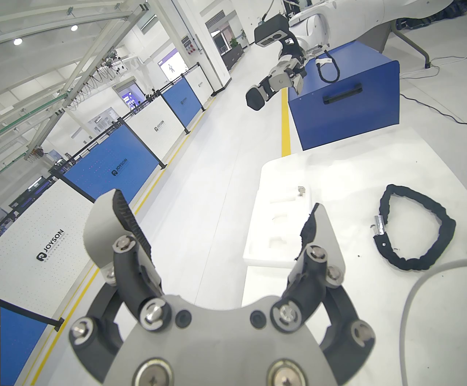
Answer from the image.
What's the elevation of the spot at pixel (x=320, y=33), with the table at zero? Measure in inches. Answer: 17.0 inches
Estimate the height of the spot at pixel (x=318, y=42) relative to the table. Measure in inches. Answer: 16.3 inches
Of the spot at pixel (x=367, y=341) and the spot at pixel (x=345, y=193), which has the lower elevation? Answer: The spot at pixel (x=345, y=193)
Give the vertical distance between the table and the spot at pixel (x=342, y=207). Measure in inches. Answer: 0.0 inches
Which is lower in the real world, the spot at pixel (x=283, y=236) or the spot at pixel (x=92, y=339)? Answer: The spot at pixel (x=283, y=236)
